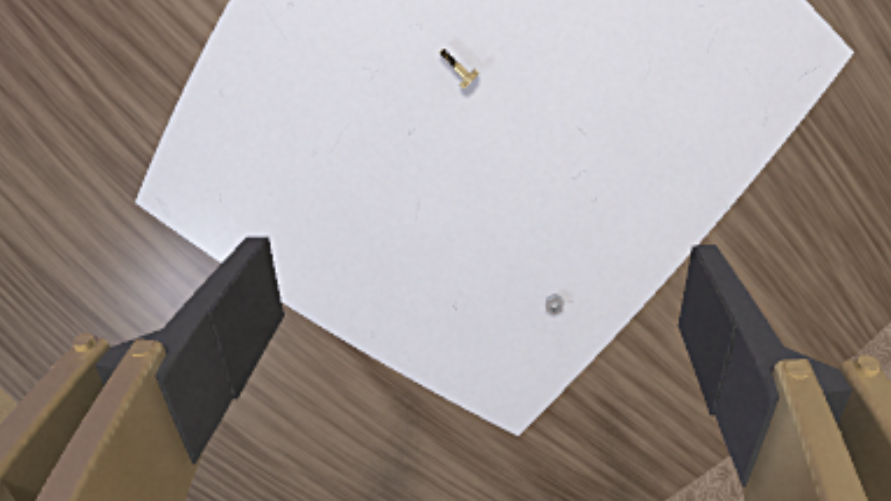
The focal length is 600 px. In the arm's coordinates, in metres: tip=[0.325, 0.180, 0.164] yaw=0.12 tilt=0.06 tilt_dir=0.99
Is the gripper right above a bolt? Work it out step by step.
Bolt: at (460, 68)
Going straight down, the gripper lands at: (488, 96)
Error right in the picture ≈ -0.017 m
Error up in the picture ≈ 0.019 m
Picture right, in the arm's axes = (cos(yaw), sin(yaw)) = (cos(0.12), sin(0.12)) = (0.993, 0.120)
Picture up, in the arm's axes = (-sin(yaw), cos(yaw)) = (-0.120, 0.993)
Move = error right × picture right + error up × picture up = -0.017 × (0.993, 0.120) + 0.019 × (-0.120, 0.993) = (-0.019, 0.017) m
Goal = tip + move = (0.325, 0.180) + (-0.019, 0.017) = (0.306, 0.197) m
Distance to move = √((-0.019)² + 0.017²) = 0.025 m
Lined up (within 0.02 m)? 0.025 ≥ 0.02, so no
